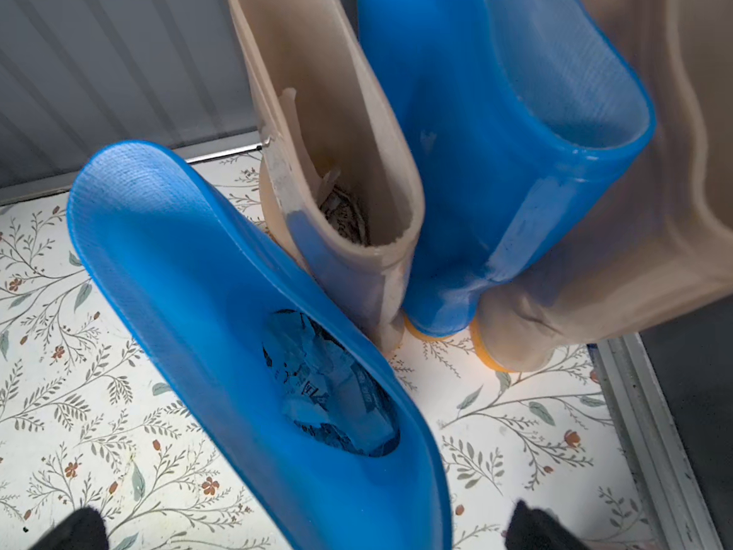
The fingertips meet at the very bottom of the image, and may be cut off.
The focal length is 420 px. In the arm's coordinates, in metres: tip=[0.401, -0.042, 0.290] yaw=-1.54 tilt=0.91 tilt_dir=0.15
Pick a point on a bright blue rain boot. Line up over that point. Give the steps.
Bright blue rain boot: pixel (518, 100)
Where the gripper would land: (365, 512)
Error right in the picture: about 0.066 m
Error up in the picture: about 0.117 m
Picture right, in the arm's axes = (cos(yaw), sin(yaw)) = (cos(-1.54), sin(-1.54)) = (0.031, -1.000)
Picture up, in the arm's axes = (-sin(yaw), cos(yaw)) = (1.000, 0.031)
Move = error right * picture right + error up * picture up = 0.066 * (0.031, -1.000) + 0.117 * (1.000, 0.031) = (0.119, -0.062) m
Goal = tip + move = (0.401, -0.042) + (0.119, -0.062) = (0.520, -0.104) m
Distance to move = sqrt(0.119^2 + (-0.062)^2) = 0.134 m
Lined up before moving (within 0.02 m)? 0.134 >= 0.02, so no
